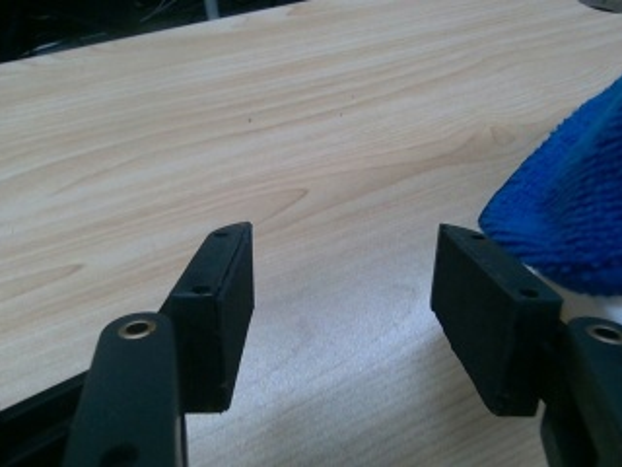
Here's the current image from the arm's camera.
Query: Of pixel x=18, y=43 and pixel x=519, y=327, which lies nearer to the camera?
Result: Pixel x=519, y=327
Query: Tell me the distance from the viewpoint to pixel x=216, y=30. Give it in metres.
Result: Approximately 0.282 m
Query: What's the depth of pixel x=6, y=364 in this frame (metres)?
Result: Approximately 0.143 m
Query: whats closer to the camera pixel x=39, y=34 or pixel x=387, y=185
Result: Pixel x=387, y=185
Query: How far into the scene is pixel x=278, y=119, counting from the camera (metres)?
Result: Approximately 0.223 m
